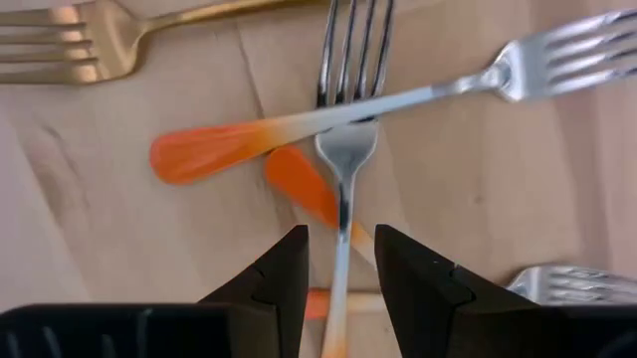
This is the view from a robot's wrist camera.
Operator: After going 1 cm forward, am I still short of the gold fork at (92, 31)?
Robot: yep
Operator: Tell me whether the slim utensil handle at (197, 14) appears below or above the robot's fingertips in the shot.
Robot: The slim utensil handle at (197, 14) appears above the robot's fingertips in the shot.
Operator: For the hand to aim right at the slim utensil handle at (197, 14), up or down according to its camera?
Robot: Nudge it up.
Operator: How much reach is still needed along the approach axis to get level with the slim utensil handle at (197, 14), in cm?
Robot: 3.6 cm in the pointing direction.
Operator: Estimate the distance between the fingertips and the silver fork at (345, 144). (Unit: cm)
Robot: Close to 3.9 cm.
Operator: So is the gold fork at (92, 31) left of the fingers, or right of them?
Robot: It's left for the gold fork at (92, 31).
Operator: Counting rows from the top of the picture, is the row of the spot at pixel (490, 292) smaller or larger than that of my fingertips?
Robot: The row number is larger for the spot at pixel (490, 292).
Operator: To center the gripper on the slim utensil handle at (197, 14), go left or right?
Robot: Easy: left.
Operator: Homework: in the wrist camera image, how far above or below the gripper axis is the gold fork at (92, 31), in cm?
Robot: Just 6.6 cm up.
